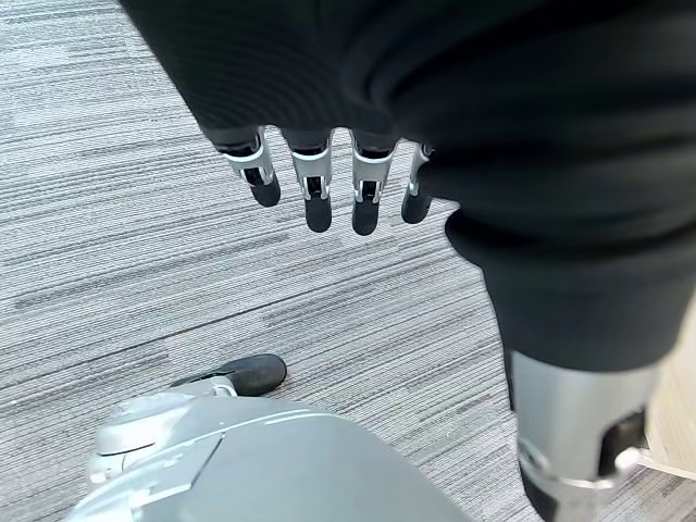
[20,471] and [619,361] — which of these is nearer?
[619,361]

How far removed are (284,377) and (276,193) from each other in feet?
1.365

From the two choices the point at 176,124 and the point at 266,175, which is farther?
the point at 176,124

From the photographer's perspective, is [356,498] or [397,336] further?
[397,336]

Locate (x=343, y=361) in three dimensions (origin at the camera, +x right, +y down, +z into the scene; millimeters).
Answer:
(-21, 137, 569)

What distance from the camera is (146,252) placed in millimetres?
519

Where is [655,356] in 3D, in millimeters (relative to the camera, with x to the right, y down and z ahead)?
(54, 14, 62)

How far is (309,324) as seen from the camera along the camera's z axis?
56.6 cm

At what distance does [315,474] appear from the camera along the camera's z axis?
0.116m

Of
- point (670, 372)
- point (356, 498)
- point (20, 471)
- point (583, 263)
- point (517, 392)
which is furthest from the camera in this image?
point (670, 372)

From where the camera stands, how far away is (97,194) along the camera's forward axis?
20.25 inches

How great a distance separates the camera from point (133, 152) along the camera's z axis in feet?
1.768

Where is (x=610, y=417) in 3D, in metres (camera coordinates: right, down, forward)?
(0.049, 0.026, 0.066)

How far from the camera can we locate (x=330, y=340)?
56.9 cm

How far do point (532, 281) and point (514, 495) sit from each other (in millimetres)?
736

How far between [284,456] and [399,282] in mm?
516

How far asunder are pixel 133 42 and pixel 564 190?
2.509 ft

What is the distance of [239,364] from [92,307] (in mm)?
223

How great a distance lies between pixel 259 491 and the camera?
11.2 centimetres

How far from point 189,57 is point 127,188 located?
573 mm

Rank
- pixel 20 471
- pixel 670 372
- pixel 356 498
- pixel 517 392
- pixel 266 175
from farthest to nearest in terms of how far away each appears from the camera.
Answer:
pixel 670 372 → pixel 20 471 → pixel 266 175 → pixel 356 498 → pixel 517 392

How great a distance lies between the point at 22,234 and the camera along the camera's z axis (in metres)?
0.481

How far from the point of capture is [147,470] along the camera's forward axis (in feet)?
0.464
